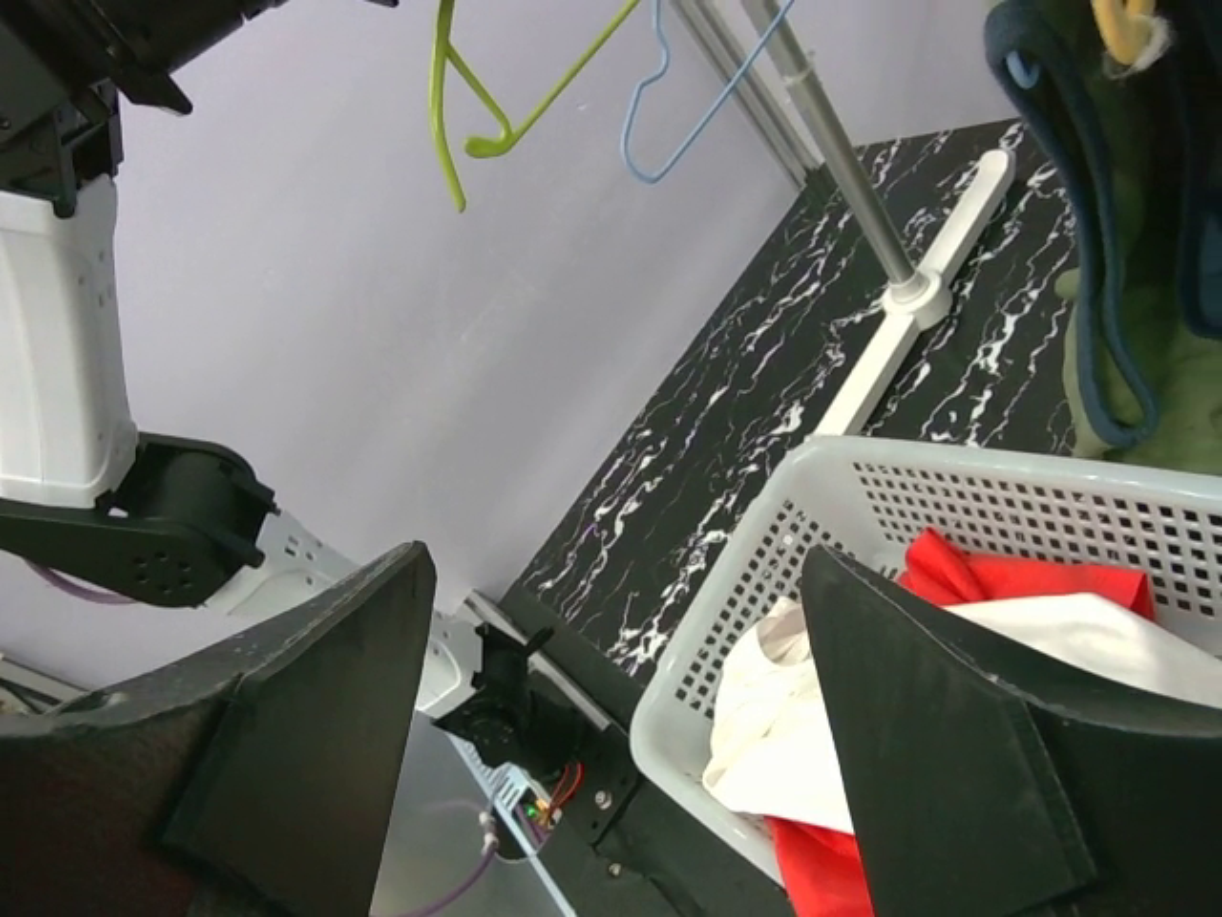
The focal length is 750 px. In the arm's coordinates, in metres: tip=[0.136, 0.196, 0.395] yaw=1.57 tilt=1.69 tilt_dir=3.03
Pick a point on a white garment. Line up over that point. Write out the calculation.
White garment: pixel (774, 765)
Going straight down, the gripper lands: below the picture
Offset right in the picture ≈ -0.109 m
Offset up in the picture ≈ 0.099 m
Picture right, in the arm's axes = (cos(yaw), sin(yaw)) = (cos(1.57), sin(1.57)) = (0.001, 1.000)
Picture up, in the arm's axes = (-sin(yaw), cos(yaw)) = (-1.000, 0.001)
Move = offset right · picture right + offset up · picture up = -0.109 · (0.001, 1.000) + 0.099 · (-1.000, 0.001) = (-0.099, -0.109) m
Target = tip + move = (0.136, 0.196) + (-0.099, -0.109) = (0.037, 0.087) m
Length of the move = √((-0.099)² + (-0.109)²) = 0.147 m
Lined up before moving (within 0.02 m)? 0.147 ≥ 0.02, so no
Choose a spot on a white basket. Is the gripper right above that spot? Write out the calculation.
White basket: pixel (860, 497)
Going straight down, the gripper lands: below the picture
Offset right in the picture ≈ -0.029 m
Offset up in the picture ≈ 0.294 m
Picture right, in the arm's axes = (cos(yaw), sin(yaw)) = (cos(1.57), sin(1.57)) = (0.001, 1.000)
Picture up, in the arm's axes = (-sin(yaw), cos(yaw)) = (-1.000, 0.001)
Move = offset right · picture right + offset up · picture up = -0.029 · (0.001, 1.000) + 0.294 · (-1.000, 0.001) = (-0.294, -0.029) m
Target = tip + move = (0.136, 0.196) + (-0.294, -0.029) = (-0.158, 0.167) m
Length of the move = √((-0.294)² + (-0.029)²) = 0.295 m
Lined up (within 0.02 m)? 0.295 ≥ 0.02, so no
